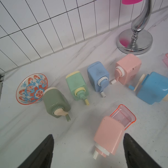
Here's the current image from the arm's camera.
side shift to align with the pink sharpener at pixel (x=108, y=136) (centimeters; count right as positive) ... 5.1
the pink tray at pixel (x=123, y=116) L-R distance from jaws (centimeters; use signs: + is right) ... 11.9
